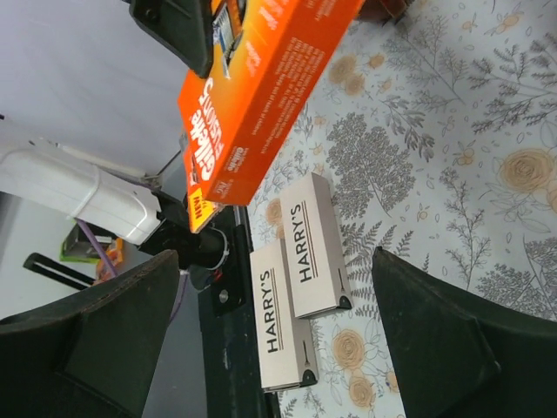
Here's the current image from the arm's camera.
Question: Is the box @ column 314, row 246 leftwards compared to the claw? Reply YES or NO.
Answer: NO.

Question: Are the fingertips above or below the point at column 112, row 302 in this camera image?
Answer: The fingertips appear above the point at column 112, row 302 in the camera image.

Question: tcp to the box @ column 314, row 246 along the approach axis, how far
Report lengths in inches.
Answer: Something like 5.4 in.

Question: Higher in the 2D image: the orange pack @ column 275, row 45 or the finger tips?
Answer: In the 2D image, the orange pack @ column 275, row 45 appears higher than the finger tips.

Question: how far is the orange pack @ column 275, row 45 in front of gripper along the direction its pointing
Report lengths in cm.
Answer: 4.4 cm more.

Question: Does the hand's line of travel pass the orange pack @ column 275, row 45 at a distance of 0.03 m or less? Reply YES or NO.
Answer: NO.

